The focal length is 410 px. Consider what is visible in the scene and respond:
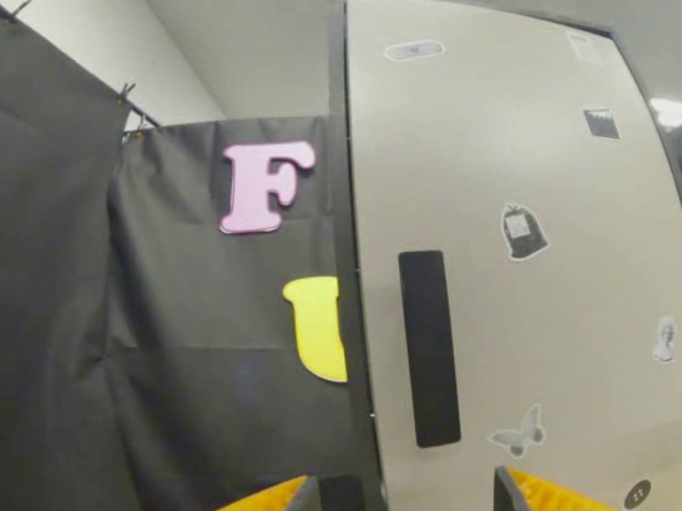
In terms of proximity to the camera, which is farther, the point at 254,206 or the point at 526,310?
the point at 254,206

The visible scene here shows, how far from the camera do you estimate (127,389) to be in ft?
2.984

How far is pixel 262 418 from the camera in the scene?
35.57 inches

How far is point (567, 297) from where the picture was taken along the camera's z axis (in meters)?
0.255

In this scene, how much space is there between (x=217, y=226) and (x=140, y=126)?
26.17 inches

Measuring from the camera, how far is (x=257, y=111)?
2.974 m

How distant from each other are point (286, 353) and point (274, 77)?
7.786 ft

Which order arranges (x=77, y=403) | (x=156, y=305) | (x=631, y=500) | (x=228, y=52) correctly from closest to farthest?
(x=631, y=500) < (x=77, y=403) < (x=156, y=305) < (x=228, y=52)

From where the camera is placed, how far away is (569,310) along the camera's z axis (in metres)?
0.253

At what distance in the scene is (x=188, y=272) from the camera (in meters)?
1.044

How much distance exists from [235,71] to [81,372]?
8.029 ft

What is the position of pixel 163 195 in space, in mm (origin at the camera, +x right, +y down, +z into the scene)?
(-550, -212, 1136)

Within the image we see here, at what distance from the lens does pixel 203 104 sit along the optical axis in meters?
2.399

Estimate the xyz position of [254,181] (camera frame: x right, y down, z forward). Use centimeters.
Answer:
(-26.1, -25.1, 116.1)

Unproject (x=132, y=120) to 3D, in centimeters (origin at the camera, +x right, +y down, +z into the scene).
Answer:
(-85.2, -61.4, 136.8)

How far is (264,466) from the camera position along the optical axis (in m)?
0.864

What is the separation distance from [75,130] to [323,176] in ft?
2.666

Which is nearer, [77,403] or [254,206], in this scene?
[77,403]

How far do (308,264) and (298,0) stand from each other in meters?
1.867

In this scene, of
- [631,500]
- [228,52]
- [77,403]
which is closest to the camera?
[631,500]

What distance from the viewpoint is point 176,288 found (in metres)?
1.024

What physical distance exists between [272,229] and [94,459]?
2.841ft

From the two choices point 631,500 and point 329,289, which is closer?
point 631,500
